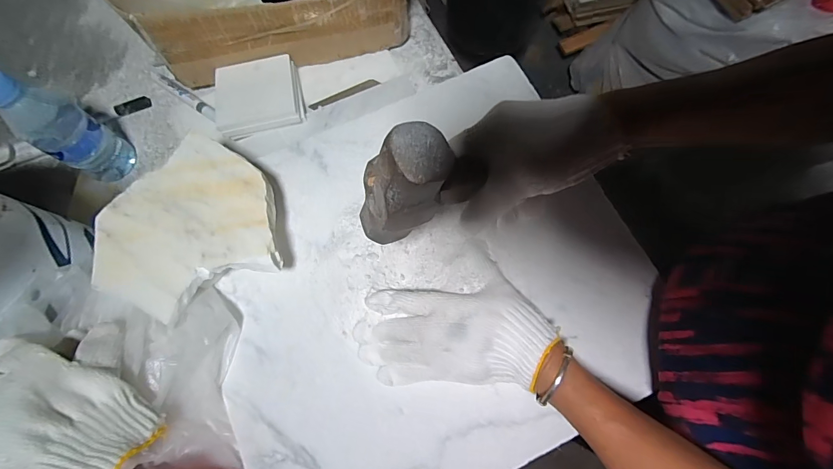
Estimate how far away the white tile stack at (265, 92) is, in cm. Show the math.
Edge pixels: (214, 106), (301, 88)
True span: about 11.8 cm
Apparent span = sqrt((301 - 214)^2 + (106 - 88)^2) = 89 px
Focal length: about 380 px
Distance from the camera = focal length * true span / apparent span = 380 * 11.8 / 89 = 50.4 cm
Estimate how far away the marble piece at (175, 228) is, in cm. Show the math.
Edge pixels: (103, 292), (251, 163)
True span: about 19.5 cm
Apparent span = sqrt((251 - 103)^2 + (292 - 163)^2) = 196 px
Distance from the camera = focal length * true span / apparent span = 380 * 19.5 / 196 = 37.8 cm
